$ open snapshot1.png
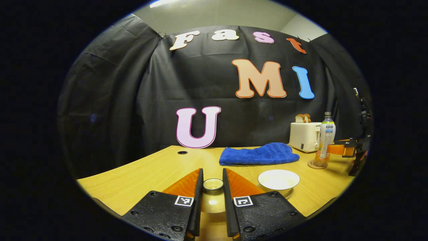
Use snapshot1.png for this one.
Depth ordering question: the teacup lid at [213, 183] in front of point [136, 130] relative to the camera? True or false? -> True
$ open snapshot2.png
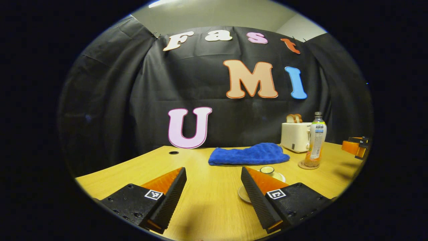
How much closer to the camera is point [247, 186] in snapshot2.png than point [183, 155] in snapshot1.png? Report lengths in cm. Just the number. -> 38.7
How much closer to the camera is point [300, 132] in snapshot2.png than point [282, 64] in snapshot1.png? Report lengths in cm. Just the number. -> 20.7
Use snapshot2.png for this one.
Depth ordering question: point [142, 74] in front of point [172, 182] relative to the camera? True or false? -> False
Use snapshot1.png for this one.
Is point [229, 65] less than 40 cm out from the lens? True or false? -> False
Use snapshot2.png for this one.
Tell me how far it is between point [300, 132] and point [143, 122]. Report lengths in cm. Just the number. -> 93.5
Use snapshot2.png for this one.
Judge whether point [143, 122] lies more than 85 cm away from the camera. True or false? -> False
